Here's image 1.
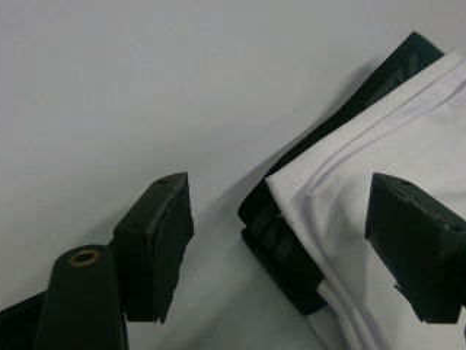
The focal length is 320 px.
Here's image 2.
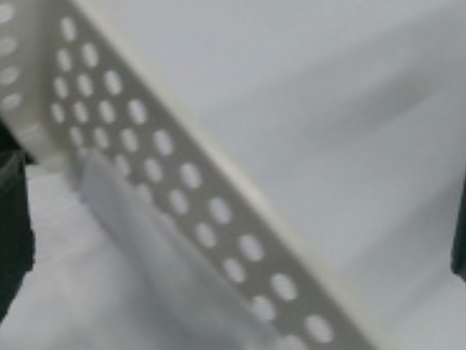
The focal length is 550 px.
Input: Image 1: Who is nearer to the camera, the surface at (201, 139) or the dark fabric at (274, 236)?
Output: the dark fabric at (274, 236)
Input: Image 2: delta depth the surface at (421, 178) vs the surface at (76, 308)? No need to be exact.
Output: approximately 10 cm
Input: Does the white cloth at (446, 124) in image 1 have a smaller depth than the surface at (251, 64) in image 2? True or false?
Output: true
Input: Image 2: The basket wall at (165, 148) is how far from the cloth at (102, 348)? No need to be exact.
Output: approximately 8 cm
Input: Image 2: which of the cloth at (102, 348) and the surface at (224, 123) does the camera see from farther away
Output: the surface at (224, 123)
